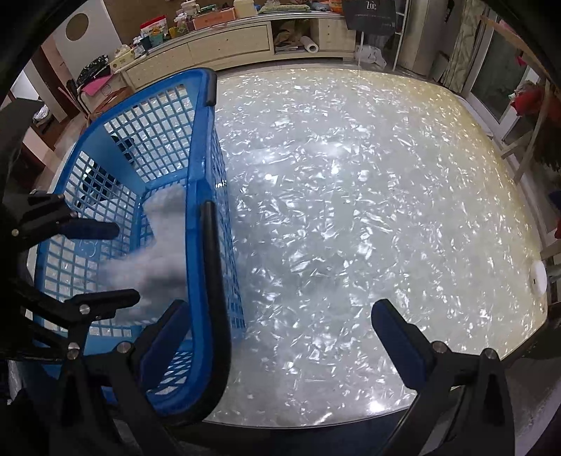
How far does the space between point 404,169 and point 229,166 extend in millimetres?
240

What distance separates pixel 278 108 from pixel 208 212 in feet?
0.98

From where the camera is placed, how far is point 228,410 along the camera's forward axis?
16.6 centimetres

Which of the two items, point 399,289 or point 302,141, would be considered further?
point 302,141

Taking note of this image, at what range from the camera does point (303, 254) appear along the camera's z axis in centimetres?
22.1

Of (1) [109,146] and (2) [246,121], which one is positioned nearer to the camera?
(1) [109,146]

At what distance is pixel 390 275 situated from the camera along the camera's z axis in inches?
8.10

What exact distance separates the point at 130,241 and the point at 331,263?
0.824ft

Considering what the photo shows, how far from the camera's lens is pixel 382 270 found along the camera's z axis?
208 mm

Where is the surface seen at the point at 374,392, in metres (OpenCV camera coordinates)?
(0.094, 0.155, 0.163)

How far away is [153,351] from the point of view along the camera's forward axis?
0.07 m

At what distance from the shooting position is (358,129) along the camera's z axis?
28.2cm

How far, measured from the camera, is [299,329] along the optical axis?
195 millimetres

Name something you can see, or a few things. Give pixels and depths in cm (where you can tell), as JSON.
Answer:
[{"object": "pearly table", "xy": [351, 196], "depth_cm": 24.2}, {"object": "small white disc", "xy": [538, 277]}, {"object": "towel", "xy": [158, 253]}]

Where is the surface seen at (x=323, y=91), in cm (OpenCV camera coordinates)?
(7.7, -27.4, 32.5)

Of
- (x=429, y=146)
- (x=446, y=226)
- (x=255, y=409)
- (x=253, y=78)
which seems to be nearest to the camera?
(x=255, y=409)

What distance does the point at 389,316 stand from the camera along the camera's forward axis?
87 mm

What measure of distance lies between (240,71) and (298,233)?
153.6cm
